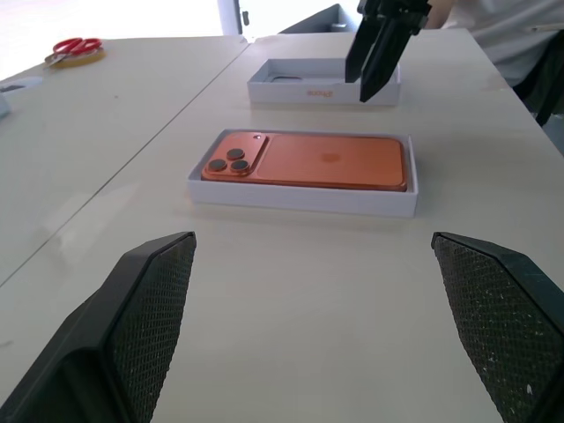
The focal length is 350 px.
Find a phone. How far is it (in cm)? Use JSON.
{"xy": [344, 162], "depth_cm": 27.4}
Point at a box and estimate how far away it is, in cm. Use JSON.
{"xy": [355, 202], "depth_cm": 25.5}
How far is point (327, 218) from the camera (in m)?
0.264
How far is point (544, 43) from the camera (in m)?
0.845
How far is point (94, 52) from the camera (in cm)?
70.7
